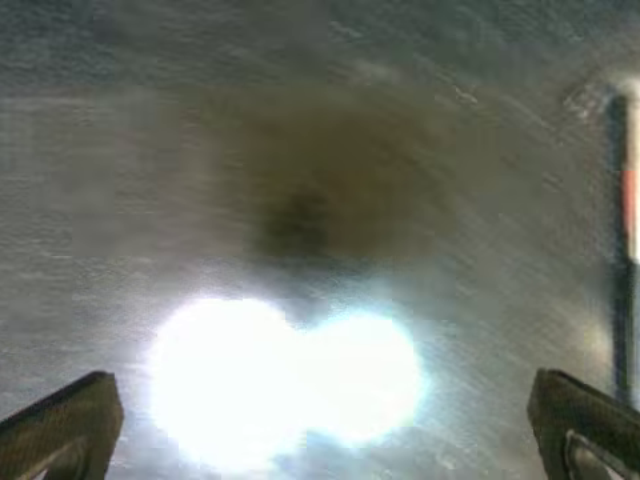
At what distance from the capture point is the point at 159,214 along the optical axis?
0.223m

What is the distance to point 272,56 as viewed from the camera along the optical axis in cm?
22.2

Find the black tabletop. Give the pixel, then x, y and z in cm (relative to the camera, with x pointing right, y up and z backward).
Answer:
(103, 134), at (-10.9, 5.3, -22.1)

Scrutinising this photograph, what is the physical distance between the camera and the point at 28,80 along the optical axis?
0.220 meters

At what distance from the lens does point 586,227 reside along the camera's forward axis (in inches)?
9.05

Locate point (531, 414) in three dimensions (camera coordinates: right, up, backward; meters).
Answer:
(0.049, -0.040, -0.099)

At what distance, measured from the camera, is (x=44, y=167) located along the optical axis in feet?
0.725

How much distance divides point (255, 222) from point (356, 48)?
0.336ft

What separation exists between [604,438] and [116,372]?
0.219m

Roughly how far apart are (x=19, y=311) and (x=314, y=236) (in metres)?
0.155

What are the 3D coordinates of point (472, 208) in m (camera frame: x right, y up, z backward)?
(0.080, 0.016, -0.228)

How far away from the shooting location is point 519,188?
0.748ft

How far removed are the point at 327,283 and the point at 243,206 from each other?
0.192 feet

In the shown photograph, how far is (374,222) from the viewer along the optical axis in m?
0.226

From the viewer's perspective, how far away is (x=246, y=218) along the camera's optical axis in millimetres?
224
